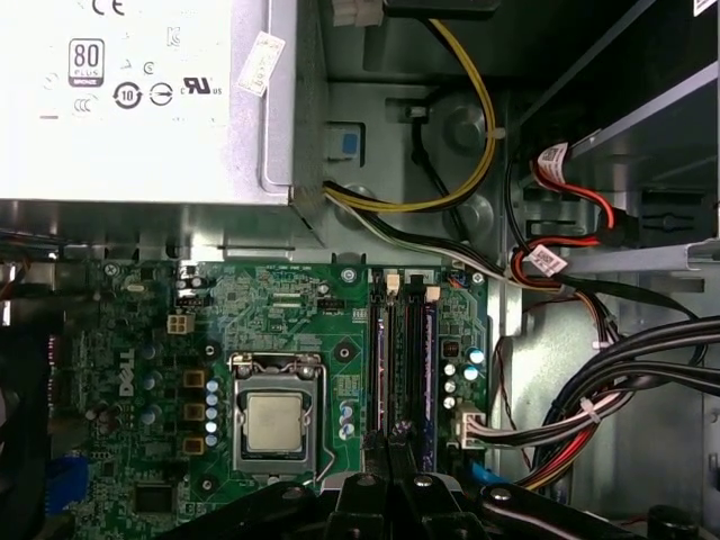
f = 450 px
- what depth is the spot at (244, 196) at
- about 109 millimetres
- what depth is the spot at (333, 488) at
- about 109 millimetres
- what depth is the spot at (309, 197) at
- about 157 millimetres
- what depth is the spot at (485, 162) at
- about 210 millimetres
